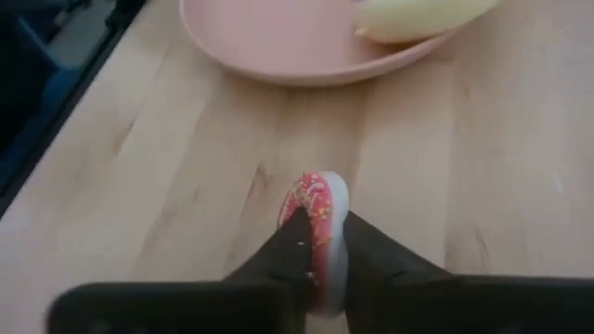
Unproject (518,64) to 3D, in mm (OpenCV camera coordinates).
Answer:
(117, -55, 157)

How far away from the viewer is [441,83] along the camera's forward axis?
161 mm

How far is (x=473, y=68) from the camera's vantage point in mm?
162

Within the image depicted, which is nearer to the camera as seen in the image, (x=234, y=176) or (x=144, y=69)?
(x=234, y=176)

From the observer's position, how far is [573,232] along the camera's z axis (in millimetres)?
119

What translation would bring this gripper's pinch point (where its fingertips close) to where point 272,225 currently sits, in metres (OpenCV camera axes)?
(-0.022, 0.008, 0.035)

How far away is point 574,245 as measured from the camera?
117mm

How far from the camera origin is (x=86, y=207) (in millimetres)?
170

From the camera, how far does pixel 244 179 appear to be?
15.8 cm

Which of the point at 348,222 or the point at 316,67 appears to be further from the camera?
the point at 316,67

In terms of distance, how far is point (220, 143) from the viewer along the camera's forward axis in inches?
6.76

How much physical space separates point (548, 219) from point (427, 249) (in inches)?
1.97

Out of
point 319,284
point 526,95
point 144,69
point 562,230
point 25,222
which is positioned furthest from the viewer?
point 144,69

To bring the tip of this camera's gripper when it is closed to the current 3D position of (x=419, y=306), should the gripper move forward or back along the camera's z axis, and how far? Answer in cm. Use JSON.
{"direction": "back", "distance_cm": 6.0}

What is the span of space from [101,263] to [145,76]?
12.7 cm

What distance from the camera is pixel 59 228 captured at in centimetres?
16.7

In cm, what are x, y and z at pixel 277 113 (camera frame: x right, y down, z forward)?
(-1.0, -3.2, 17.3)

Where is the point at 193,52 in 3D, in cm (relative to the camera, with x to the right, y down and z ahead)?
(-7.2, -8.2, 21.2)

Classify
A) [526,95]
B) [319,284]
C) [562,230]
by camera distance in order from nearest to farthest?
[319,284] → [562,230] → [526,95]

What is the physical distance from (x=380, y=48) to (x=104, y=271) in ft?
0.624

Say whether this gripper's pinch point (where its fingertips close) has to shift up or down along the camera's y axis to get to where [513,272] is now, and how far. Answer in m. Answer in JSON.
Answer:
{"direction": "down", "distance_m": 0.022}

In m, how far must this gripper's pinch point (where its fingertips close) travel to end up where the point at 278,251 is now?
0.041

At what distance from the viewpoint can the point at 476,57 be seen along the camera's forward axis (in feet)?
0.539

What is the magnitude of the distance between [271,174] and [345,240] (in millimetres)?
77

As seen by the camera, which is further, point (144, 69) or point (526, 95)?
point (144, 69)

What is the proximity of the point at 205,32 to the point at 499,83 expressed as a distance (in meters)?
0.181

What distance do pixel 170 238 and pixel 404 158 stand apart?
122mm
